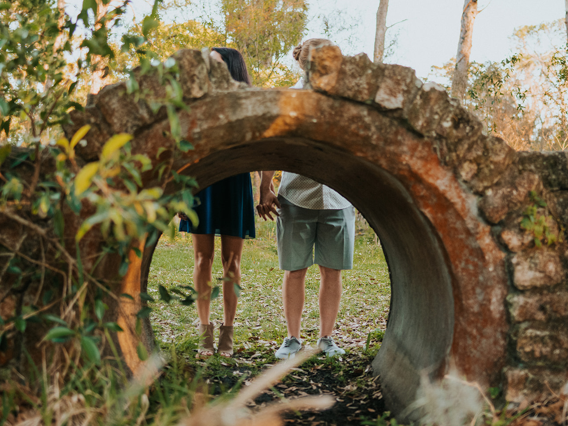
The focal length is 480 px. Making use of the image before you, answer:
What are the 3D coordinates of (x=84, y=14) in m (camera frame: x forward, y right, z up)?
(1.93, -0.81, 0.81)

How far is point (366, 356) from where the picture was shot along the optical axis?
379cm

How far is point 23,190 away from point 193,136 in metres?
0.76

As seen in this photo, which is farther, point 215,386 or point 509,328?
point 215,386

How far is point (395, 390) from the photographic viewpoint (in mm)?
2856

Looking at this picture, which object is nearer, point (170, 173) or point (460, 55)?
point (170, 173)

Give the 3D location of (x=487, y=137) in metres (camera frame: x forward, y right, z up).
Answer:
(2.25, 0.96, 0.36)

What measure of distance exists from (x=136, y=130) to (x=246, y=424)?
127cm

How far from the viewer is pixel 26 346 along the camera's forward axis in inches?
77.7

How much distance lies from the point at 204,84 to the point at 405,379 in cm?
199

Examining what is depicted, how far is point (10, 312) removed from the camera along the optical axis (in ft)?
6.53

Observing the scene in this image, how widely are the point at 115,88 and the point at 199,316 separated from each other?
211 centimetres

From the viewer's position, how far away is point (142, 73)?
188 cm

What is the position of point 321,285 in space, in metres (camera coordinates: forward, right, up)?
(3.71, 0.29, -0.57)

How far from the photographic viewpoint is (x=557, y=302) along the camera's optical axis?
2.25 meters

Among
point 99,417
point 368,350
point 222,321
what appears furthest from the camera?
point 222,321

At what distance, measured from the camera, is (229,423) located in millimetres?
1439

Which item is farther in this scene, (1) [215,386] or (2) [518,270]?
(1) [215,386]

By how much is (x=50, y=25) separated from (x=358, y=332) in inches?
152

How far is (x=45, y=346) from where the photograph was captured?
6.44 feet

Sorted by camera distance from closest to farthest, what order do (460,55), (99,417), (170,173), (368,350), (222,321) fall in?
(99,417), (170,173), (368,350), (222,321), (460,55)

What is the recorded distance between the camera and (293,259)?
143 inches

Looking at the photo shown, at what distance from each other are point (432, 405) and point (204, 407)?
121cm
